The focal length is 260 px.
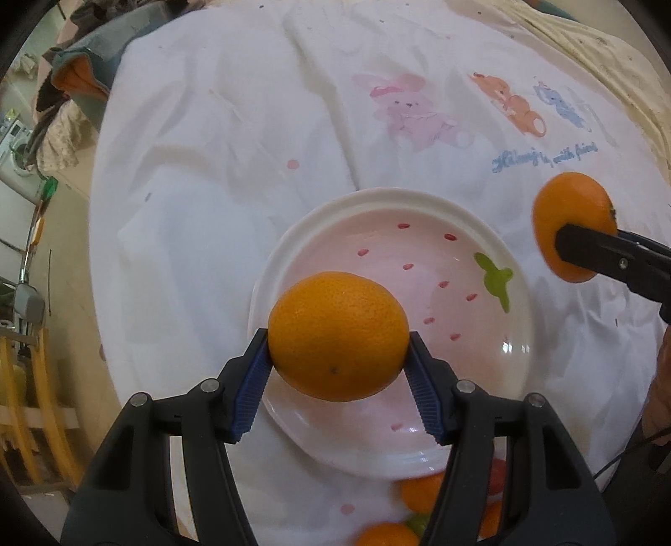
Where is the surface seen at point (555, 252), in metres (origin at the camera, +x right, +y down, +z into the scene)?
(0.108, -0.009, 0.093)

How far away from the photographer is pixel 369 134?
22.2cm

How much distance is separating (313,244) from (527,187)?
218 mm

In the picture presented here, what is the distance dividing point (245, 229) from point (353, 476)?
0.20 m

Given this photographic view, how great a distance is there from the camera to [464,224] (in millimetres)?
179

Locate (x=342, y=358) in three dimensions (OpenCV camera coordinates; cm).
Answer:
(0.2, 3.3, 9.3)

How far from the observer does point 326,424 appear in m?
0.14

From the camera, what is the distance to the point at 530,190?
7.73 inches

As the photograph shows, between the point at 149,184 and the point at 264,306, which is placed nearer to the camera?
the point at 264,306

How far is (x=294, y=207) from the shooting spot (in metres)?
0.20

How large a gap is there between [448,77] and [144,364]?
460 mm

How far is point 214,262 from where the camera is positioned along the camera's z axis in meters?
0.18

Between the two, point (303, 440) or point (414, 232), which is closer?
point (303, 440)

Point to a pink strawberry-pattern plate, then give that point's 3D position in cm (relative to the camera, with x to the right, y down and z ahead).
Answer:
(293, 234), at (-2.9, -2.3, 17.0)

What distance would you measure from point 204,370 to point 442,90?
38.0 centimetres

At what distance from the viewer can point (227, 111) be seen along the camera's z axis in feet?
0.75

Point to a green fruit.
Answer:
(417, 522)

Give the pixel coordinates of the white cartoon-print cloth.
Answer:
[251,147]

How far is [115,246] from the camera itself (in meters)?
0.18

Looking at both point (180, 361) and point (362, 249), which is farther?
point (362, 249)
